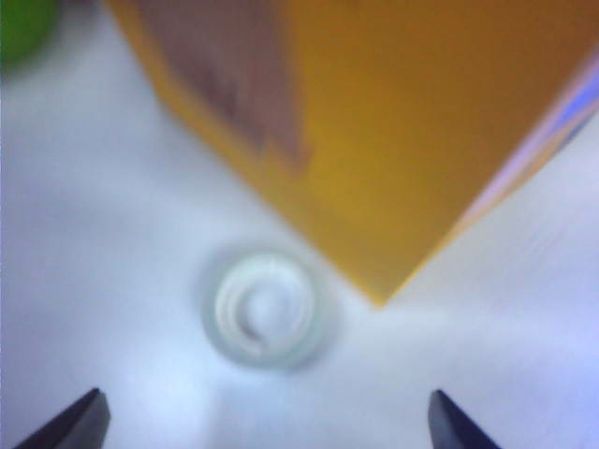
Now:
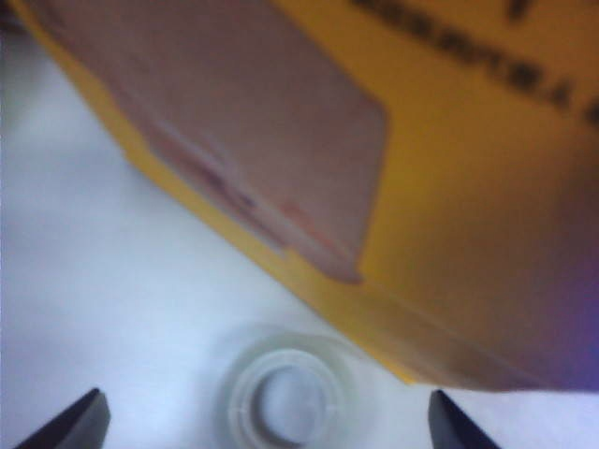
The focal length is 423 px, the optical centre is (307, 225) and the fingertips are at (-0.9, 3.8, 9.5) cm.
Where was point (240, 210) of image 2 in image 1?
[228, 109]
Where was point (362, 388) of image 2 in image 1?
[335, 307]
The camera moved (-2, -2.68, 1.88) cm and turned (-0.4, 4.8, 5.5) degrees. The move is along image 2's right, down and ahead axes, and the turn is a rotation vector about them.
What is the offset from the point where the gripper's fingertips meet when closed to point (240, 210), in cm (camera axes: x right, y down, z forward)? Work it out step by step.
Match in image 1: (228, 109)
Lens distortion: small
Corrected for the turn = (228, 109) rotated by (0.4, -4.8, -5.5) degrees = (179, 113)
Parallax in y = 113 - 210 = -97 px
Pixels from centre = 113 - 225 = -112 px
Depth = (focal length * move down - pixels from centre * move ahead) / parallax = (423 * (-2.68) - (-112) * 1.88) / (-97) = (-1133.64 - (-210.56)) / (-97) = -923.08 / (-97) = 9.5 cm
Right of the camera = (x - centre x) * depth / focal length = (240 - 307) * 9.5 / 423 = -1.5 cm
Down from the camera = (y - centre y) * depth / focal length = (210 - 225) * 9.5 / 423 = -0.3 cm
From the fingertips = (right, down, depth) - fingertips = (-1.5, -0.3, 9.5) - (-0.9, 3.8, 9.5) = (-0.6, -4.1, 0.0) cm
Between the fingers? no
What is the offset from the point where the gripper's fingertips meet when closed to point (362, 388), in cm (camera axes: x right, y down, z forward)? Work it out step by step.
Match in image 1: (335, 307)
Lens distortion: small
Corrected for the turn = (335, 307) rotated by (0.4, -4.8, -5.5) degrees = (307, 302)
Parallax in y = 302 - 388 = -86 px
Pixels from centre = 302 - 225 = 77 px
Depth = (focal length * move down - pixels from centre * move ahead) / parallax = (423 * (-2.68) - 77 * 1.88) / (-86) = (-1133.64 - 144.76) / (-86) = -1278.4 / (-86) = 14.9 cm
Right of the camera = (x - centre x) * depth / focal length = (362 - 307) * 14.9 / 423 = 1.9 cm
Down from the camera = (y - centre y) * depth / focal length = (388 - 225) * 14.9 / 423 = 5.7 cm
From the fingertips = (right, down, depth) - fingertips = (1.9, 5.7, 14.9) - (-0.9, 3.8, 9.5) = (2.8, 1.9, 5.4) cm
Between the fingers? no
